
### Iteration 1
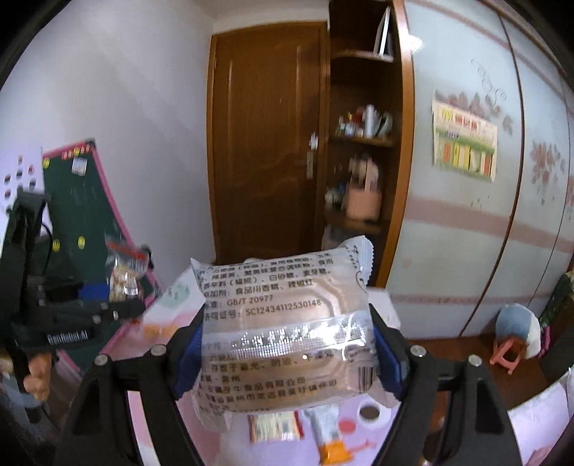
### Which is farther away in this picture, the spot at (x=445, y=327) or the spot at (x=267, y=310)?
The spot at (x=445, y=327)

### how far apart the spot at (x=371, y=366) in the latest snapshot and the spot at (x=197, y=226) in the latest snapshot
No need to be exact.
Around 1.68 meters


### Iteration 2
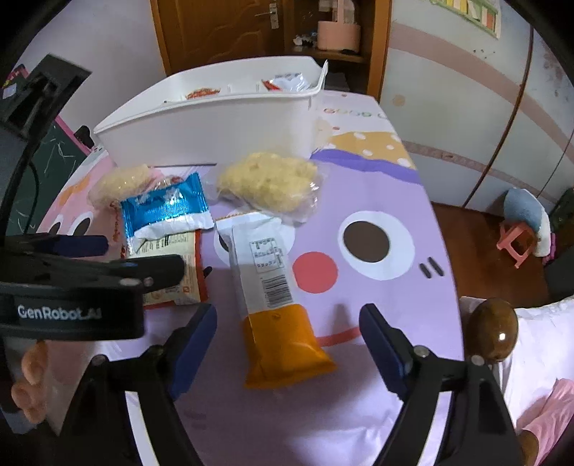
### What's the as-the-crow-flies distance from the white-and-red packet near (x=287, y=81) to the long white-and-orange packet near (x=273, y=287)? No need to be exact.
Around 0.28 meters

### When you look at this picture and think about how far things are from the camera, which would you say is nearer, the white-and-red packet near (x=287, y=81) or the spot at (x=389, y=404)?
The spot at (x=389, y=404)

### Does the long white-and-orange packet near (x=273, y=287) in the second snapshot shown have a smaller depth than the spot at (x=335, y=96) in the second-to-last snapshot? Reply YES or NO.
YES

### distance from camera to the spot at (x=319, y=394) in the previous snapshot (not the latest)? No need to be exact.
Around 0.07 meters

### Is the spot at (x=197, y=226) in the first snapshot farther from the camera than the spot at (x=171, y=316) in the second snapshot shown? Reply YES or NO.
YES

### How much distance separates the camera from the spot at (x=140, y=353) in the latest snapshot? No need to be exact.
Around 0.12 meters

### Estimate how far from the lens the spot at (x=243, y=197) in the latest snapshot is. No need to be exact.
Around 0.18 meters

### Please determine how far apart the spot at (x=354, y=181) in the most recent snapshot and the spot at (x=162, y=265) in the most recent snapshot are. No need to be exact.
Around 0.19 meters

